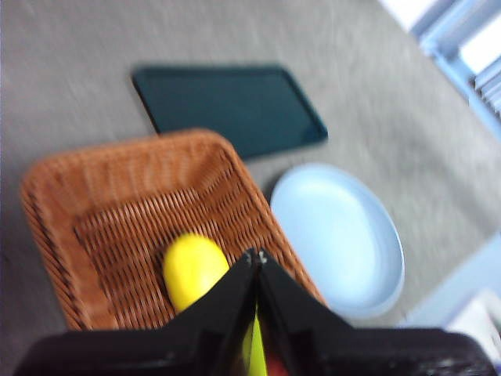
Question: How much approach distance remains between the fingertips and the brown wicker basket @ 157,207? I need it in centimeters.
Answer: About 22.0 centimeters.

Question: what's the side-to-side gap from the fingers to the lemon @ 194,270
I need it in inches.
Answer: It's 2.0 inches left.

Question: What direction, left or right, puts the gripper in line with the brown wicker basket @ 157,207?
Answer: Left, judging by the image.

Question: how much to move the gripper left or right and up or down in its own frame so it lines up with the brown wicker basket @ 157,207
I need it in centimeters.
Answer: Move 10.1 centimeters left and 7.4 centimeters down.

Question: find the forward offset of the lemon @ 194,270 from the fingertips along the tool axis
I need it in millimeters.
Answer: That'd be 137 millimeters.

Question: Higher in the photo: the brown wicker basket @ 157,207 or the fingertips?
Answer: The brown wicker basket @ 157,207 is higher in the photo.

